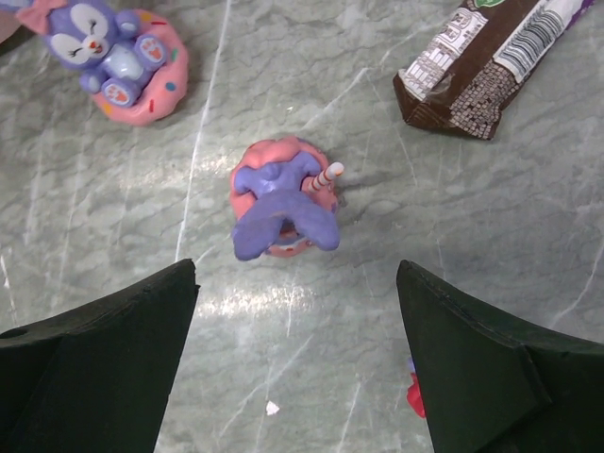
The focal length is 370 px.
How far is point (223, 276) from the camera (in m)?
0.227
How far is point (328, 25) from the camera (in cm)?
20.1
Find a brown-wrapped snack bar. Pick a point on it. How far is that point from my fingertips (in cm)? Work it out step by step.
Where the fingertips would meet: pixel (296, 270), depth ≈ 14.9 cm
Brown-wrapped snack bar: pixel (456, 90), depth ≈ 17.6 cm
Forward = object depth - fingertip depth = 17.6 - 14.9 = 2.7 cm
Right of the fingertips ≈ 7.5 cm
Down from the fingertips ≈ -8.3 cm
Straight-line distance = sqrt(forward^2 + right^2 + down^2) = sqrt(2.7^2 + 7.5^2 + (-8.3)^2) = 11.5 cm
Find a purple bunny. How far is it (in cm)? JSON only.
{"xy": [95, 41], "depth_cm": 18.0}
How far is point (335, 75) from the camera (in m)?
0.204
